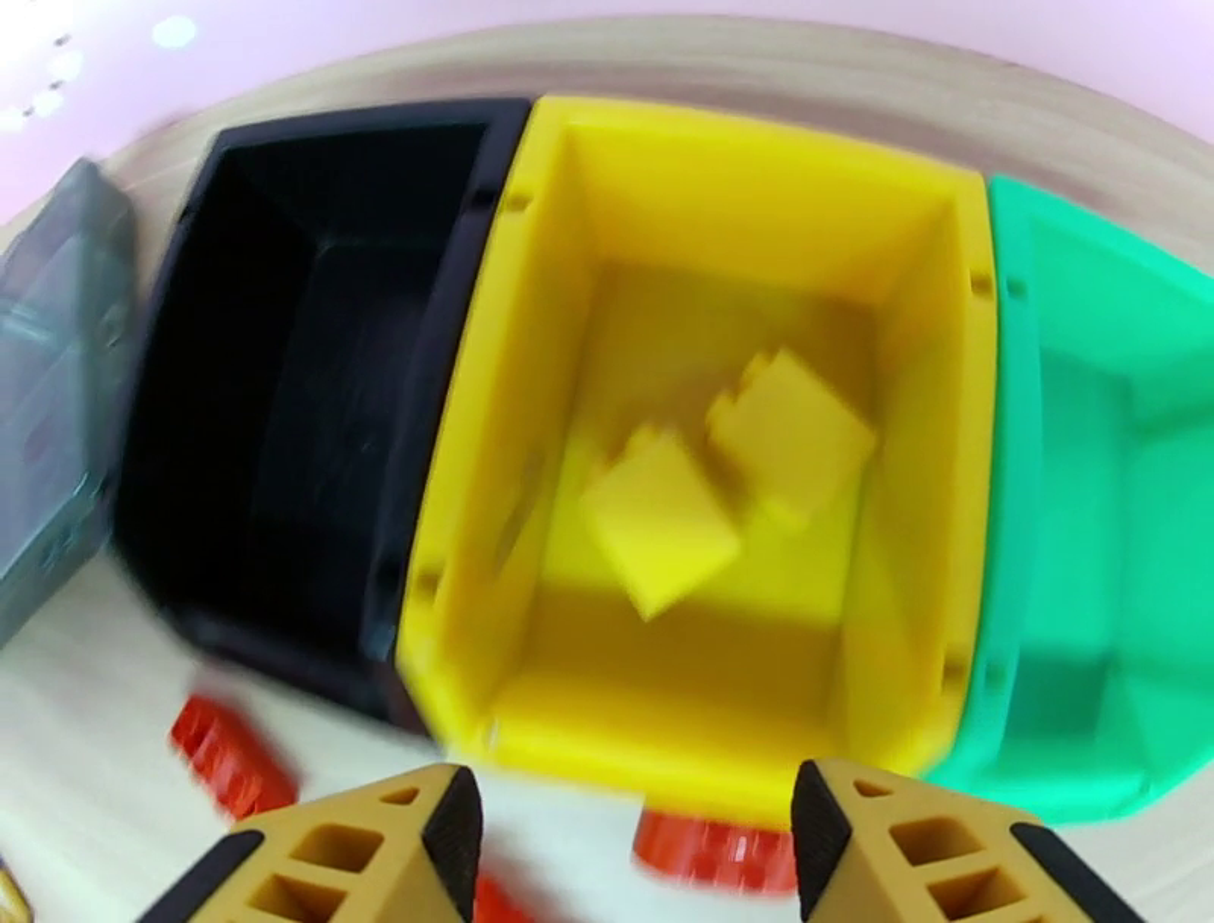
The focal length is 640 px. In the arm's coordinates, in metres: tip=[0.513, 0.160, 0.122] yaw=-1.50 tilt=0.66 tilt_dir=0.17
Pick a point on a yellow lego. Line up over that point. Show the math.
Yellow lego: pixel (663, 527)
Spot straight below the gripper: (658, 697)
Offset right in the picture ≈ 0.003 m
Offset up in the picture ≈ 0.048 m
Picture right, in the arm's axes = (cos(yaw), sin(yaw)) = (cos(-1.50), sin(-1.50)) = (0.071, -0.997)
Picture up, in the arm's axes = (-sin(yaw), cos(yaw)) = (0.997, 0.071)
Move = offset right * picture right + offset up * picture up = 0.003 * (0.071, -0.997) + 0.048 * (0.997, 0.071) = (0.048, 0.000) m
Target = tip + move = (0.513, 0.160) + (0.048, 0.000) = (0.561, 0.160) m
Length of the move = sqrt(0.048^2 + 0.000^2) = 0.048 m
Lined up already (within 0.02 m)? 0.048 >= 0.02, so no
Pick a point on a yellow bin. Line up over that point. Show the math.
Yellow bin: pixel (578, 582)
Spot straight below the gripper: (658, 697)
Offset right in the picture ≈ -0.025 m
Offset up in the picture ≈ 0.035 m
Picture right, in the arm's axes = (cos(yaw), sin(yaw)) = (cos(-1.50), sin(-1.50)) = (0.071, -0.997)
Picture up, in the arm's axes = (-sin(yaw), cos(yaw)) = (0.997, 0.071)
Move = offset right * picture right + offset up * picture up = -0.025 * (0.071, -0.997) + 0.035 * (0.997, 0.071) = (0.033, 0.027) m
Target = tip + move = (0.513, 0.160) + (0.033, 0.027) = (0.546, 0.187) m
Length of the move = sqrt(0.033^2 + 0.027^2) = 0.043 m
Lined up already (within 0.02 m)? 0.043 >= 0.02, so no
